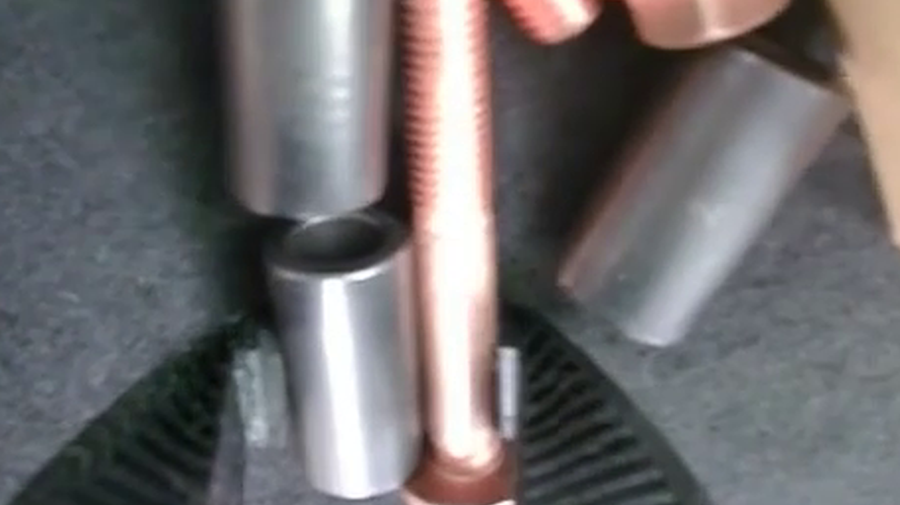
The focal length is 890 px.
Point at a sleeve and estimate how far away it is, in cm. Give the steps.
Location: (352, 352)
Endpoints: (287, 359), (415, 351)
Size in pixels = sqrt((415 - 287)^2 + (359 - 351)^2) = 128 px
Actual size ≈ 1.6 cm
Distance = focal length * actual size / size in pixels = 890 * 1.6 / 128 = 11.1 cm
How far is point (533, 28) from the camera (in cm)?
9.9
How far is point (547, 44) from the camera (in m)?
0.11
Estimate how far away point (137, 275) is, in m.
0.12
